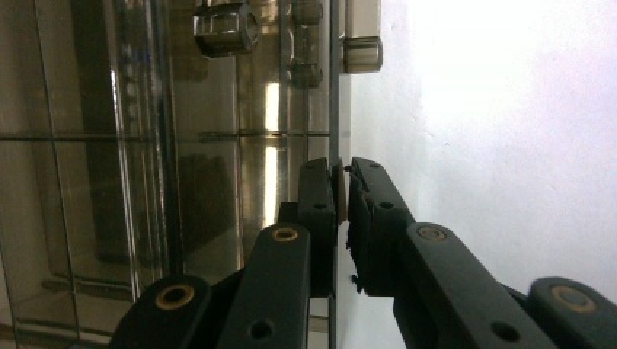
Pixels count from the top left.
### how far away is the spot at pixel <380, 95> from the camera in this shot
The z-distance from the camera to the spot at pixel <380, 95> is 14.3 cm.

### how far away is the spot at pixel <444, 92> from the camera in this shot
The z-distance from the camera to the spot at pixel <444, 92> is 13.7 cm.

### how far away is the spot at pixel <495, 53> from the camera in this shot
The z-distance from the camera to the spot at pixel <495, 53> is 13.0 cm.

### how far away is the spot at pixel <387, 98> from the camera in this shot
The z-distance from the camera to the spot at pixel <387, 98> is 14.3 cm.

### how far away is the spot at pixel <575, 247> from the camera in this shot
The z-distance from the camera to the spot at pixel <575, 247> is 13.6 cm.

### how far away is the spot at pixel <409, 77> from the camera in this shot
The z-distance from the camera to the spot at pixel <409, 77> is 13.9 cm.

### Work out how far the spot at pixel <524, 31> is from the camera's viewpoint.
In this image, the depth of the spot at pixel <524, 31> is roughly 12.7 cm.

